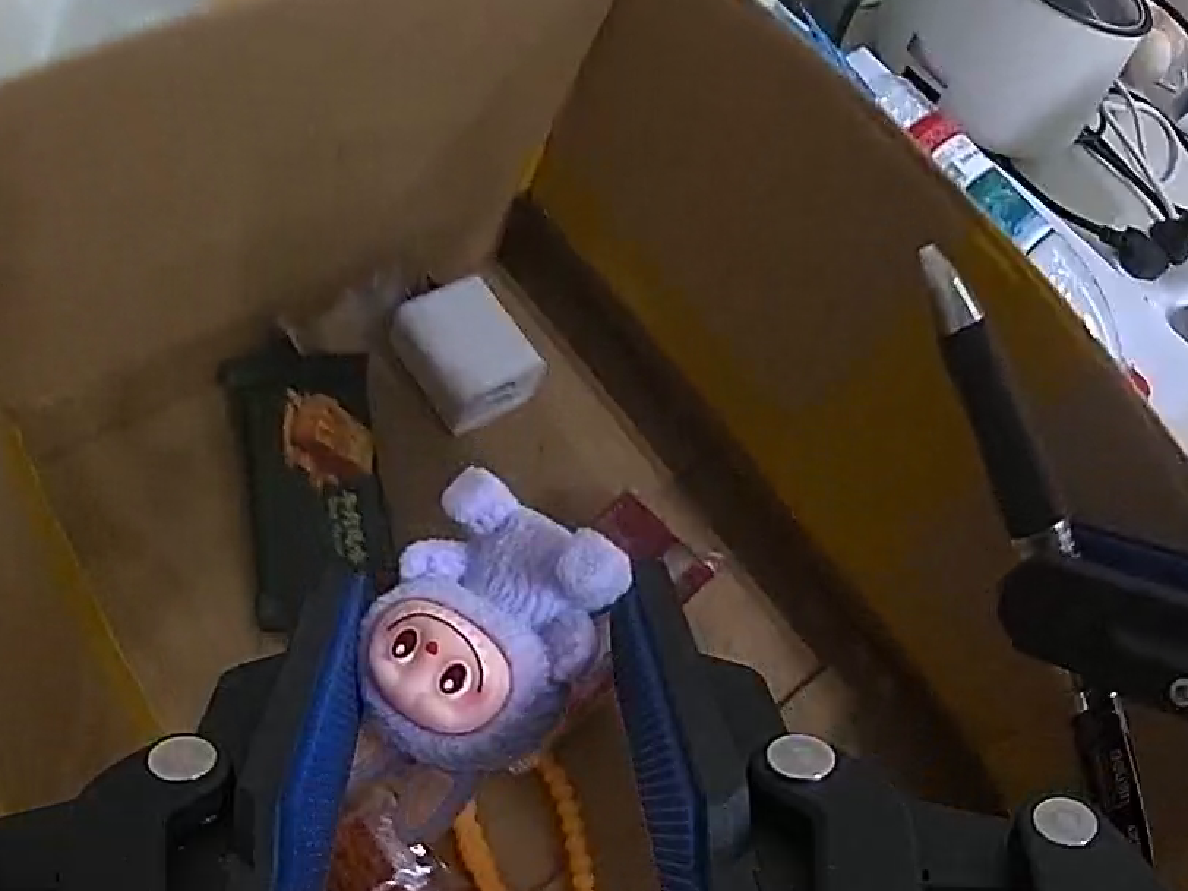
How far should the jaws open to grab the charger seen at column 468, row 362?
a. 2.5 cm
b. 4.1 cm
b

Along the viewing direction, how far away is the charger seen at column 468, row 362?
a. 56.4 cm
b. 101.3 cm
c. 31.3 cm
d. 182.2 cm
c

